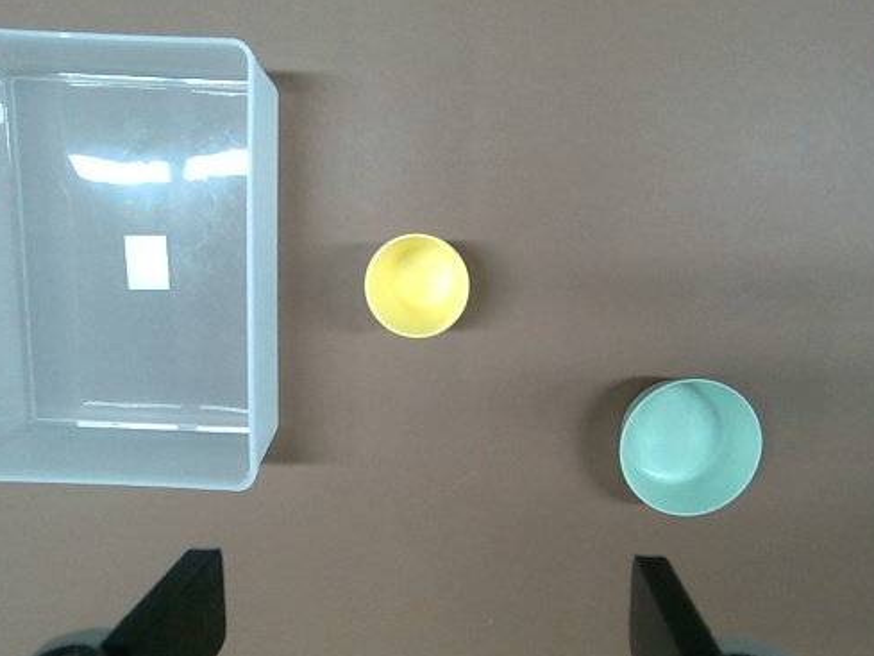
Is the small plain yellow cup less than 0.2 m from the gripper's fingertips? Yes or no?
no

